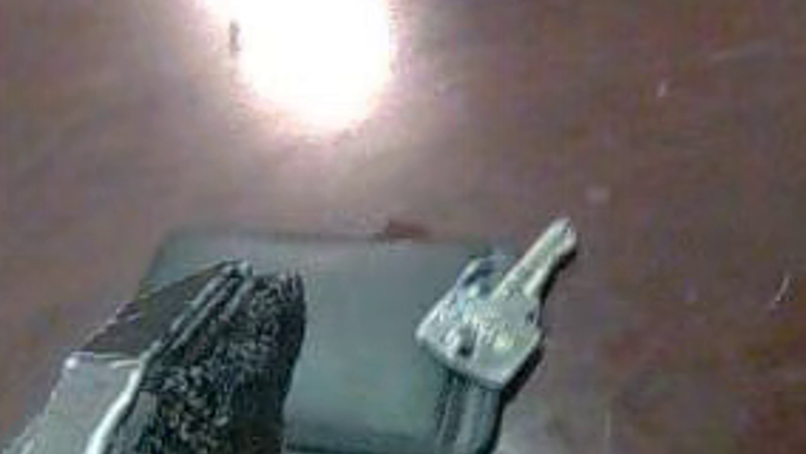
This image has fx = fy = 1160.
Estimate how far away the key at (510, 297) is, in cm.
30.4
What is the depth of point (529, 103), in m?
0.35
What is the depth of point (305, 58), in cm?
38.2
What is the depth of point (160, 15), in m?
0.41
